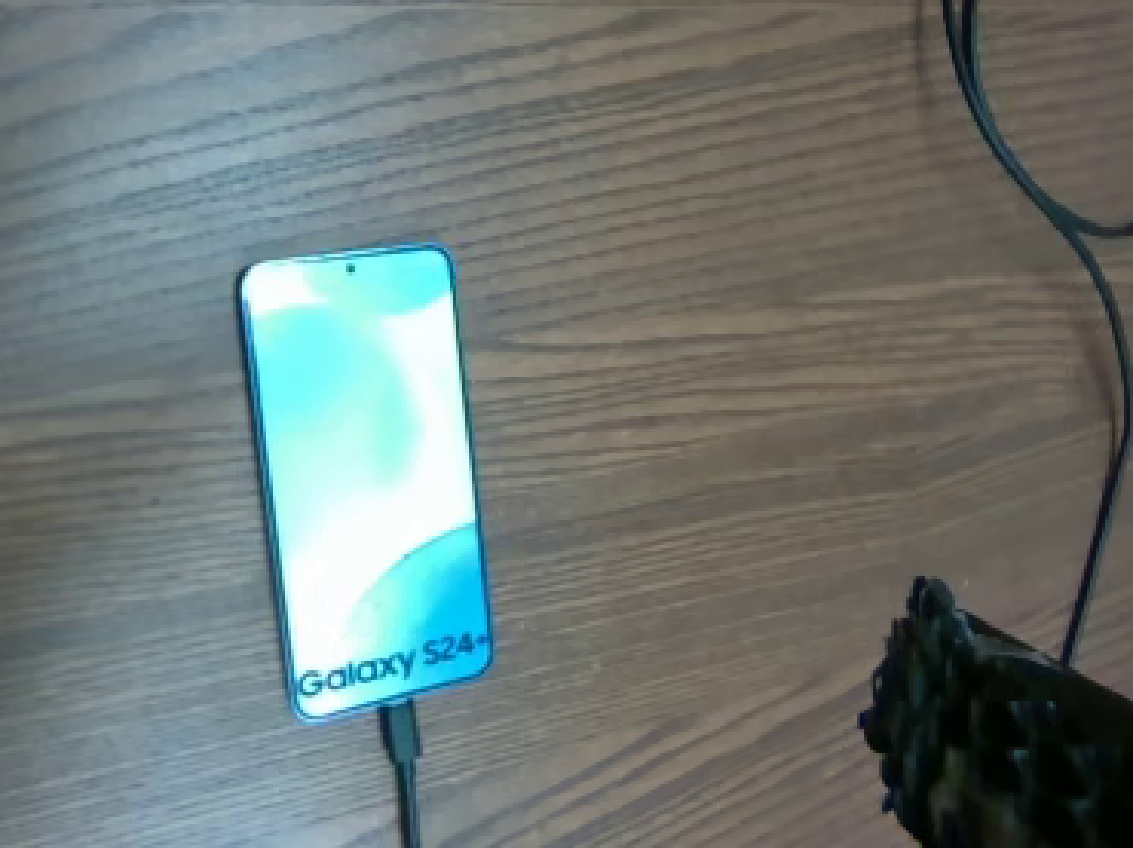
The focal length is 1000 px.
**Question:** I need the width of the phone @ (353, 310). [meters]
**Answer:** roughly 0.074 meters

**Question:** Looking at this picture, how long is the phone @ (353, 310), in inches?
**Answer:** roughly 6.2 inches

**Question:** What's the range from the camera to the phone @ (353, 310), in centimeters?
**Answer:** roughly 33.8 centimeters

